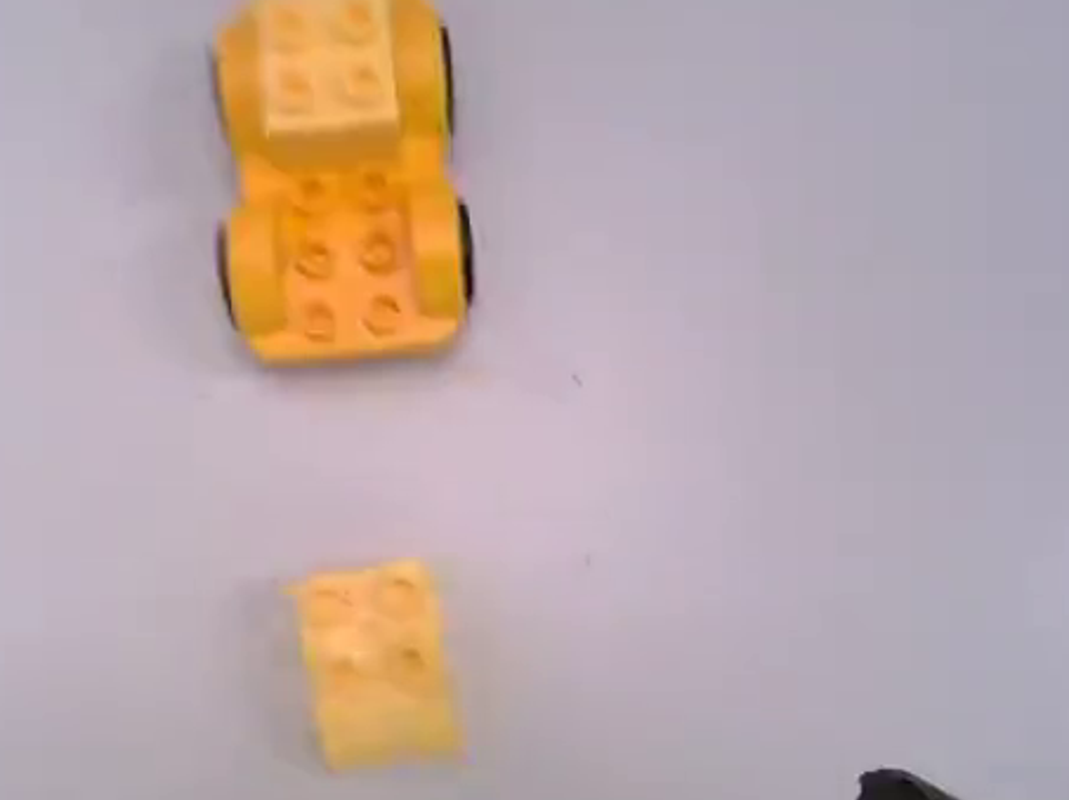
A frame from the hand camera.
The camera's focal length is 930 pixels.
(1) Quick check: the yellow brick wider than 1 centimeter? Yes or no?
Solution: Yes
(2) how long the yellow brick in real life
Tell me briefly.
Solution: Maybe 5 centimeters.
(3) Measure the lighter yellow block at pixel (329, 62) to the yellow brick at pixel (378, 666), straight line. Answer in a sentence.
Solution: It's about 14 centimeters.
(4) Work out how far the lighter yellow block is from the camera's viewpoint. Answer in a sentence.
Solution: I'd estimate 22 centimeters.
